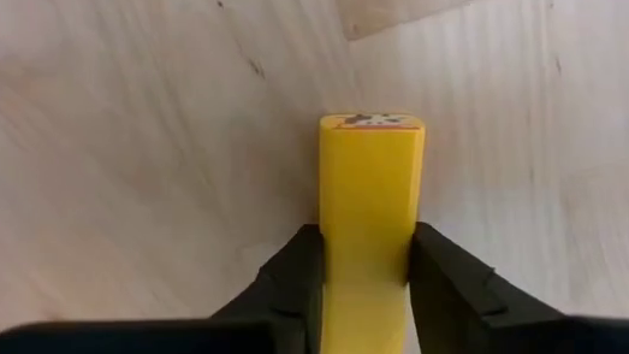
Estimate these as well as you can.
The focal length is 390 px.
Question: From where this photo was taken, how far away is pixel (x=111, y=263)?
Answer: I'd say 12 centimeters.

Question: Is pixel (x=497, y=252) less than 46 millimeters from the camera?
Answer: no

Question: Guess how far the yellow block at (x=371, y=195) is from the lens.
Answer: Around 9 centimeters.

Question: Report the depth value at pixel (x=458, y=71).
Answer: It's 9 centimeters away.

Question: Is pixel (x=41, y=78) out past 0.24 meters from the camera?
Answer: no

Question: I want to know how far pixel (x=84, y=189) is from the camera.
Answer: It's about 11 centimeters away.

